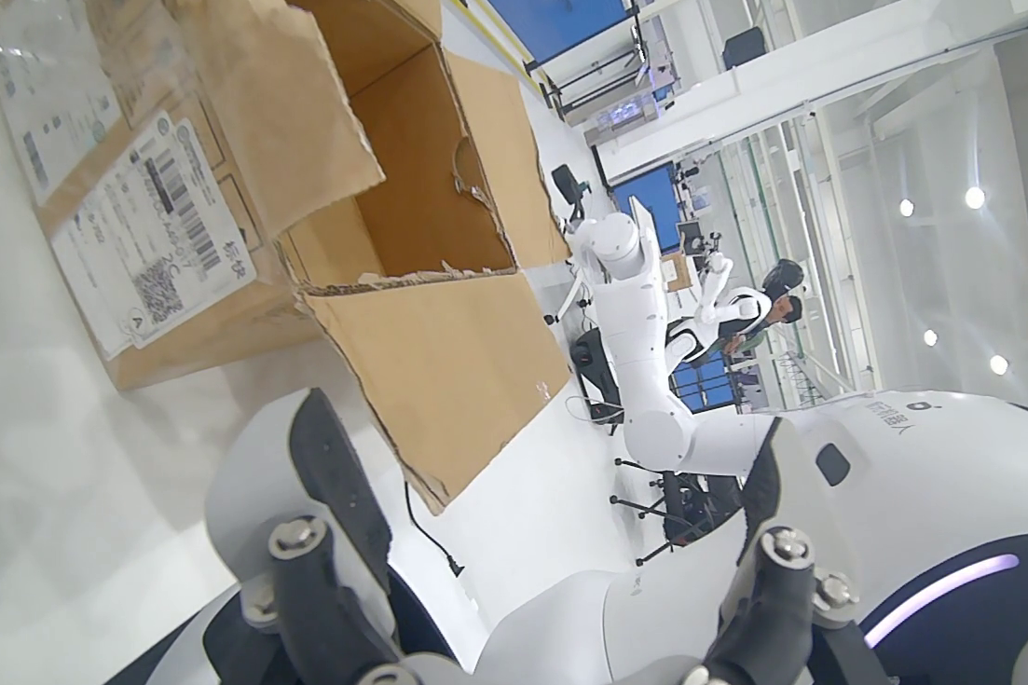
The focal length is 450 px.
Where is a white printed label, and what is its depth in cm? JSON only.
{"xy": [152, 247], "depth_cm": 18.5}
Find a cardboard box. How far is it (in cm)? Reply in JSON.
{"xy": [222, 188], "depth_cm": 16.8}
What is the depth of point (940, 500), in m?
0.278
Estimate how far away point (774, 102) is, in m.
4.474
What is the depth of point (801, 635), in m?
0.069
